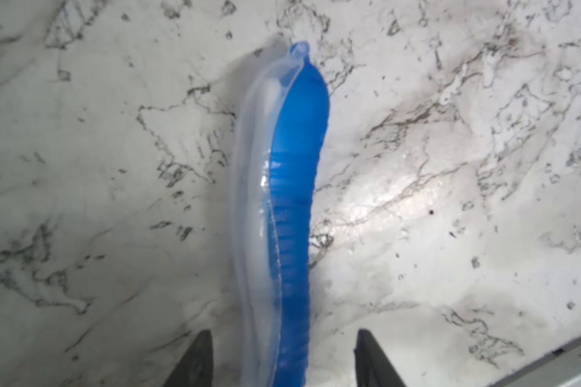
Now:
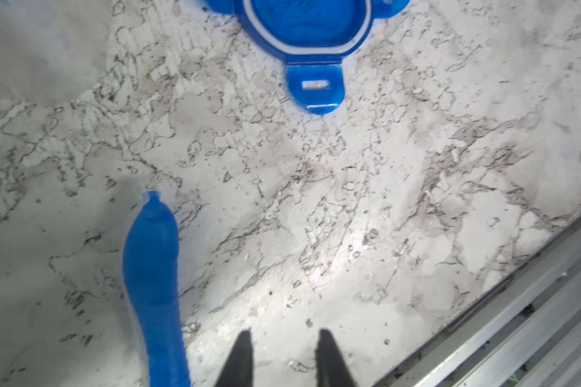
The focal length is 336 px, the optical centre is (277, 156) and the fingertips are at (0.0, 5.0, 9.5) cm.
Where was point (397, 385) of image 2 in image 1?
[560, 366]
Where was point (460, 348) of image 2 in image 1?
out of view
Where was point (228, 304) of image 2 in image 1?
[373, 218]
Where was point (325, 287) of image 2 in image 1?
[504, 218]
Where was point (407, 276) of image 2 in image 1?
out of view
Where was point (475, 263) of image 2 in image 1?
out of view
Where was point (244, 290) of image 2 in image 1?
[396, 201]
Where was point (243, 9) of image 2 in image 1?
out of view
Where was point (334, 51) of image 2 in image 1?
out of view
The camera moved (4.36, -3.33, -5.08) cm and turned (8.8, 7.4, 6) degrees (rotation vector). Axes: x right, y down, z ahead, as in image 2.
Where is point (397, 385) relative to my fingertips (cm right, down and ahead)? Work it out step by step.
Same point in image 1: (560, 366)
Lens distortion: small
With the camera's turn undone = (560, 366) rotated by (-8.8, -7.4, -6) degrees = (539, 388)
Disparity in x = 539 - 397 = 142 px
Pixels from centre = 539 - 277 = 262 px
Depth = (focal length * move right - pixels from centre * move ahead) / disparity = (336 * 4.36 - 262 * (-5.08)) / 142 = (1464.96 - (-1330.96)) / 142 = 2795.92 / 142 = 19.7 cm
Right of the camera: about 7.0 cm
Down from the camera: about 12.6 cm
Offset = (right, down, depth) - fingertips = (7.0, 12.6, 19.7) - (0.0, 5.0, 9.5) = (7.0, 7.6, 10.2) cm
Would closing now pinch that exact spot? no
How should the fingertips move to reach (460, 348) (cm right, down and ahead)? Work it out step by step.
Same point in image 1: out of view, so can't triangulate
Depth: about 20.4 cm
Right of the camera: about 11.1 cm
Down from the camera: about 10.9 cm
Offset = (right, down, depth) - fingertips = (11.1, 10.9, 20.4) - (0.0, 5.0, 9.5) = (11.1, 5.9, 10.9) cm
Would closing now pinch that exact spot? no
